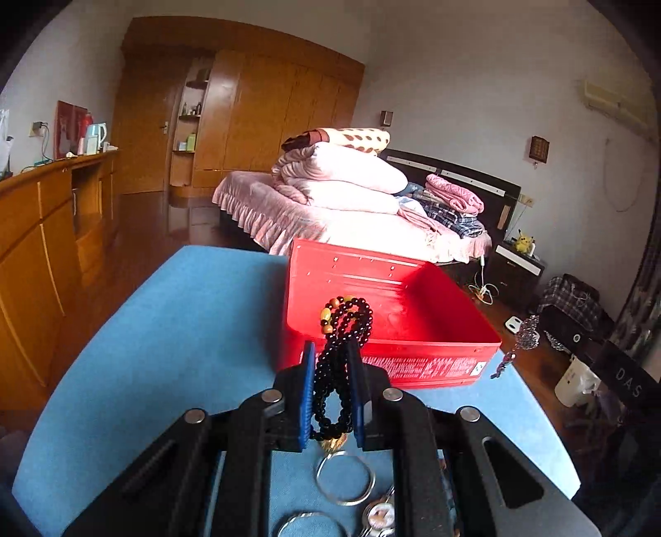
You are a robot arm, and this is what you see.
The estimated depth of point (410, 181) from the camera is 2.83 m.
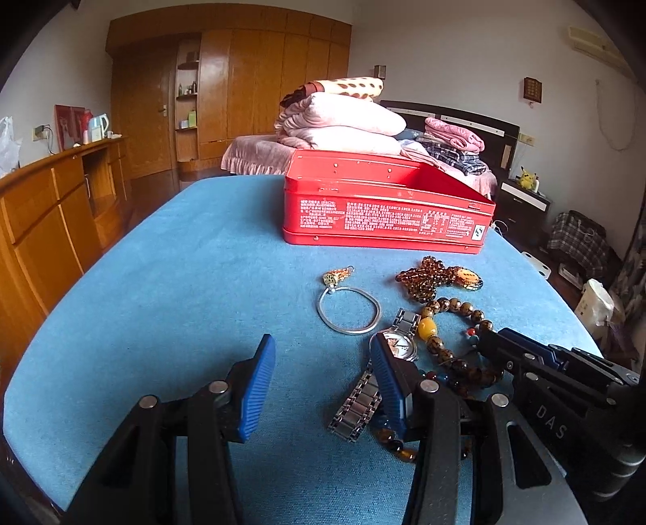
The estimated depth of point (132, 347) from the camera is 0.13 m.
